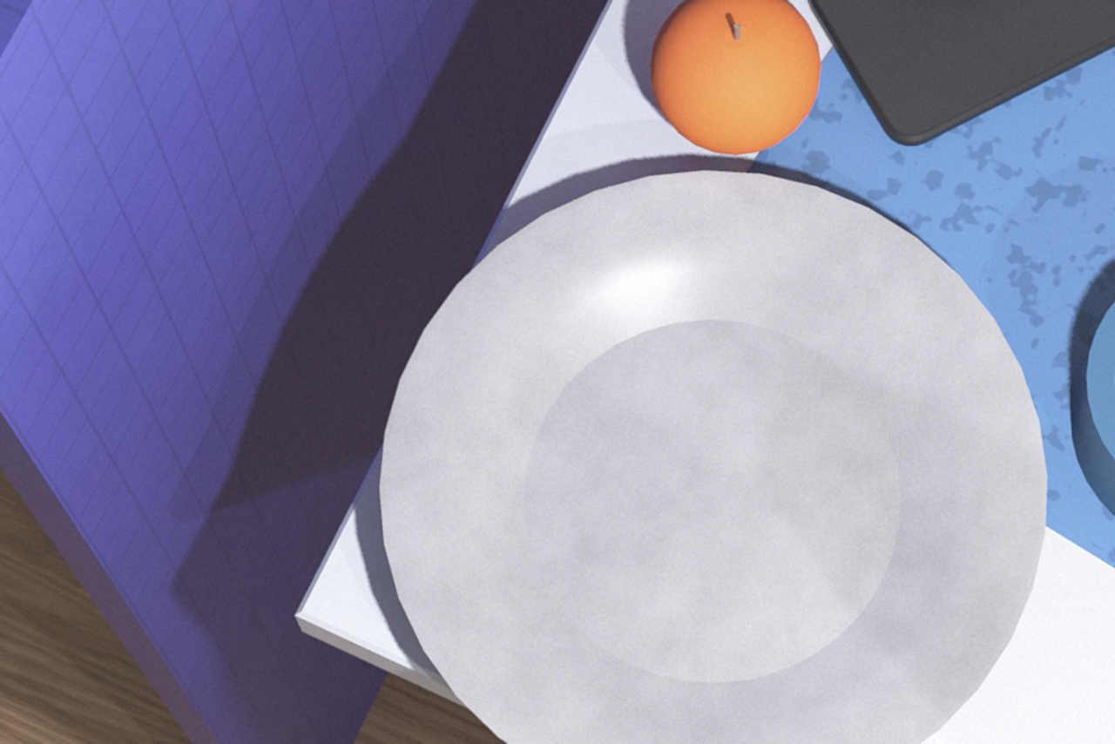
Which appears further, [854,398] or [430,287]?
[430,287]

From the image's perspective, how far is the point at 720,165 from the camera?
3.998ft

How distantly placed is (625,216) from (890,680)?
19.2 cm

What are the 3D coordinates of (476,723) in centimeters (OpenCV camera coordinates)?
(-4.5, 19.6, 184.4)

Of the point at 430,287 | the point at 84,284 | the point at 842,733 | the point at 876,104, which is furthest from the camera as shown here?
the point at 430,287

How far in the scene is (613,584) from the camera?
1.17 meters

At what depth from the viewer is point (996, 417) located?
1.16 m

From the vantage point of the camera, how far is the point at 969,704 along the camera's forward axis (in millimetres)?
1154

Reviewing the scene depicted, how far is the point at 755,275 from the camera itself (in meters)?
1.19

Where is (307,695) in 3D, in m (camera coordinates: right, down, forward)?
(-0.126, 0.163, 1.662)

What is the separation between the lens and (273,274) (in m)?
1.26

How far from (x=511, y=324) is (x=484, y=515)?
7.0 cm

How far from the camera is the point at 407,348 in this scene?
1540 mm

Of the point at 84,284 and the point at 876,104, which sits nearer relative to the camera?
the point at 84,284

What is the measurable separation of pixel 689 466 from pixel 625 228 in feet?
0.29

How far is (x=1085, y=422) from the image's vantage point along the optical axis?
45.19 inches

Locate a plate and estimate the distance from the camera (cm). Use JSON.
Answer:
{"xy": [713, 475], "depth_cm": 117.7}

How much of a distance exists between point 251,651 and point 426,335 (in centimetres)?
36.3
